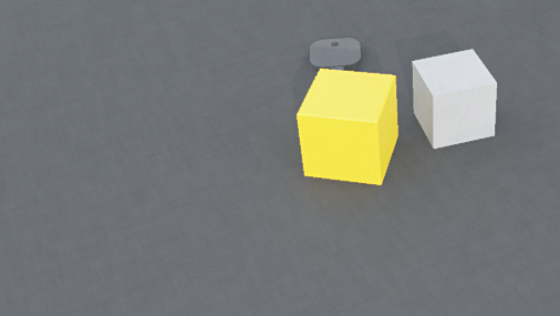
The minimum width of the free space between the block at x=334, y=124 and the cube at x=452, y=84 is 0.011 m.
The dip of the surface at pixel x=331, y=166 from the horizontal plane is 90°.
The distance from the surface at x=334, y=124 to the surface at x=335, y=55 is 0.090 m.
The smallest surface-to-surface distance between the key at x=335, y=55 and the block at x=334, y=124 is 0.013 m.
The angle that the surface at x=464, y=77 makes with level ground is 0°.
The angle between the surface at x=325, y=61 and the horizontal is 2°.
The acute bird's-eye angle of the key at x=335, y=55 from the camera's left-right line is 88°.
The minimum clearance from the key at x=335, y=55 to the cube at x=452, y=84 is 0.030 m.
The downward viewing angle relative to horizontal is 39°.
